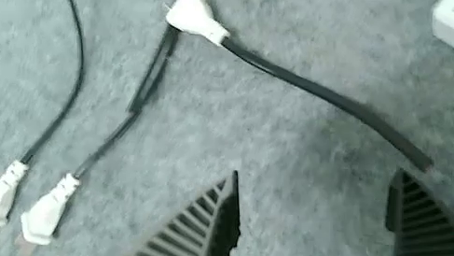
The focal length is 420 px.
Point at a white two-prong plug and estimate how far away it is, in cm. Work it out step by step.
Location: (40, 220)
Endpoints: (29, 242), (59, 182)
Size in pixels = √((59 - 29)² + (242 - 182)²) = 67 px
True size ≈ 3.1 cm
Distance from the camera = focal length × true size / size in pixels = 420 × 3.1 / 67 = 19.4 cm
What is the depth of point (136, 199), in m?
0.20
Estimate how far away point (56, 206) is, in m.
0.20
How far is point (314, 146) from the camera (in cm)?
17.7
